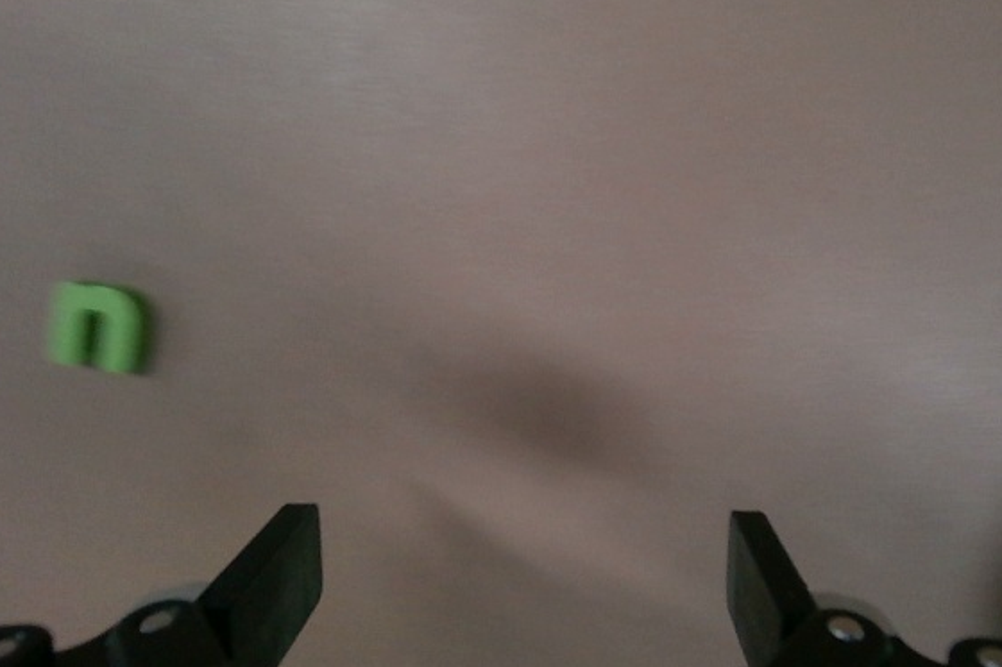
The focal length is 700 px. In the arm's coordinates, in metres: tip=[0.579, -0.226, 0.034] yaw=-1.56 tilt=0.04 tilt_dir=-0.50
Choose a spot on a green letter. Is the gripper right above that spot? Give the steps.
Green letter: pixel (101, 326)
Going straight down, the gripper lands at: (531, 484)
Error right in the image ≈ -0.124 m
Error up in the image ≈ 0.048 m
Image right, in the arm's axes = (cos(yaw), sin(yaw)) = (cos(-1.56), sin(-1.56)) = (0.011, -1.000)
Image up, in the arm's axes = (-sin(yaw), cos(yaw)) = (1.000, 0.011)
Move = error right × image right + error up × image up = -0.124 × (0.011, -1.000) + 0.048 × (1.000, 0.011) = (0.047, 0.125) m
New position = tip + move = (0.579, -0.226) + (0.047, 0.125) = (0.626, -0.101) m
Length of the move = √(0.047² + 0.125²) = 0.134 m
Lined up (within 0.02 m)? 0.134 ≥ 0.02, so no
